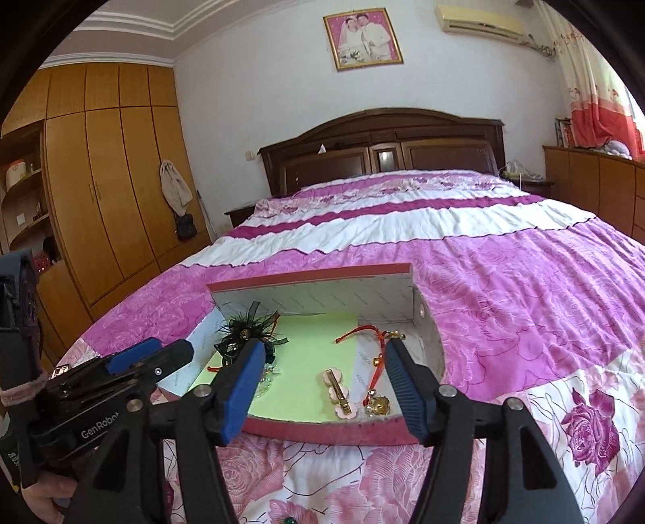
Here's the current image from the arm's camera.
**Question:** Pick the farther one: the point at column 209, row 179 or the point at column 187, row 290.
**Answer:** The point at column 209, row 179

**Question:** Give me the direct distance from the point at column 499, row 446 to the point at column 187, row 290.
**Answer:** About 63 cm

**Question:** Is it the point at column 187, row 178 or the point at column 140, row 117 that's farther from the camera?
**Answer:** The point at column 187, row 178

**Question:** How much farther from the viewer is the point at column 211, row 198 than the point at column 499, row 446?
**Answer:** About 220 cm

